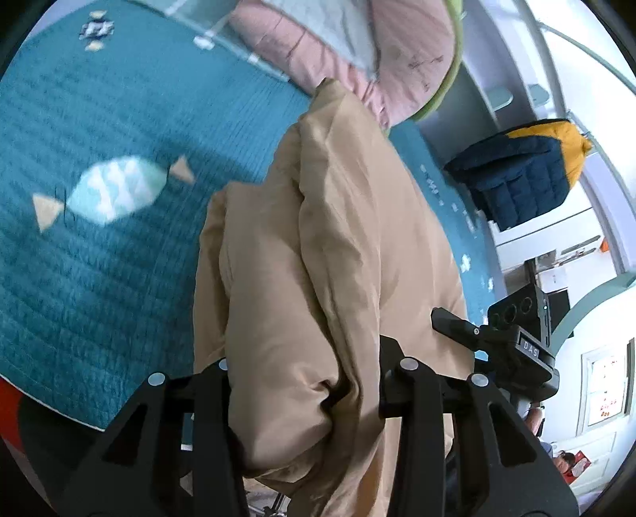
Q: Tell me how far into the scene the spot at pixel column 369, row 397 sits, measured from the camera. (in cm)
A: Roughly 6.7 centimeters.
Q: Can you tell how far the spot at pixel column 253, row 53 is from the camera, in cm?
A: Roughly 33.2 centimeters.
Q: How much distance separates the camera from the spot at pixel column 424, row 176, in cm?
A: Roughly 78.5 centimeters.
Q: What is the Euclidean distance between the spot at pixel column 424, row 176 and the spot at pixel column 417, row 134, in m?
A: Roughly 0.331 meters.
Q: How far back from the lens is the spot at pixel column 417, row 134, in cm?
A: Roughly 95.7 centimeters.
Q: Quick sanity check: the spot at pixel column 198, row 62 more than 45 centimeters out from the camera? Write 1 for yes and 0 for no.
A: 0
